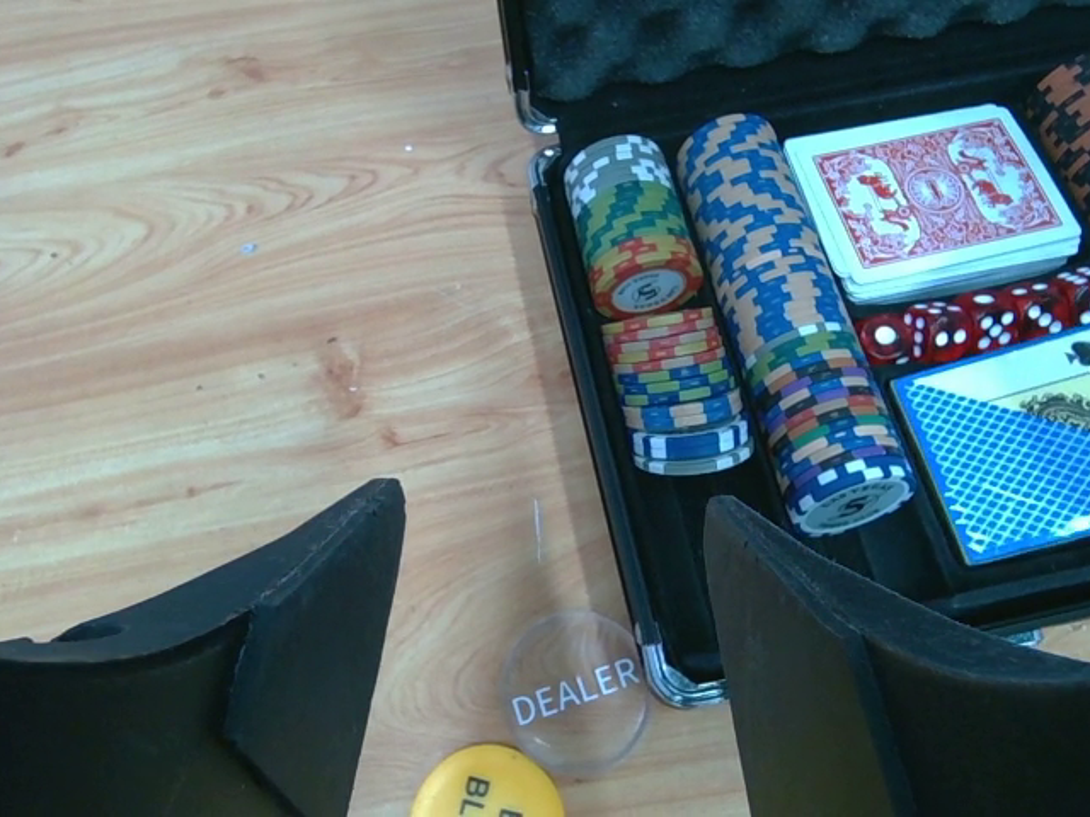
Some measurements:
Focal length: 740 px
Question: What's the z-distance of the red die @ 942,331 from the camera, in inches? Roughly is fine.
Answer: 10 inches

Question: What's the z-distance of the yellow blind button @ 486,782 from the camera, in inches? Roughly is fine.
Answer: 9 inches

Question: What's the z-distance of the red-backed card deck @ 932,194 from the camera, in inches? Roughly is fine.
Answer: 11 inches

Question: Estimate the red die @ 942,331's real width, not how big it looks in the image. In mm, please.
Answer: 21 millimeters

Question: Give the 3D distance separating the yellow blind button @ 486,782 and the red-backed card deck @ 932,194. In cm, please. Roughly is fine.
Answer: 26 centimeters

